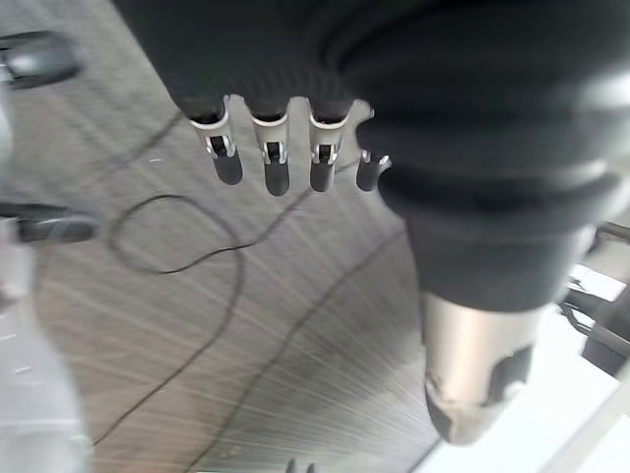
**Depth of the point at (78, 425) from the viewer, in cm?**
24.0 cm

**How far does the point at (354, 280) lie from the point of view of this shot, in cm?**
116.1 cm

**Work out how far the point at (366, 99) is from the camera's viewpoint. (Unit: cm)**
5.9 cm

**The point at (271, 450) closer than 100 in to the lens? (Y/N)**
Y

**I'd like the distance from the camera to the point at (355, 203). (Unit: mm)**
981 mm

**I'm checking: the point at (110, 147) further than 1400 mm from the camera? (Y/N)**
N

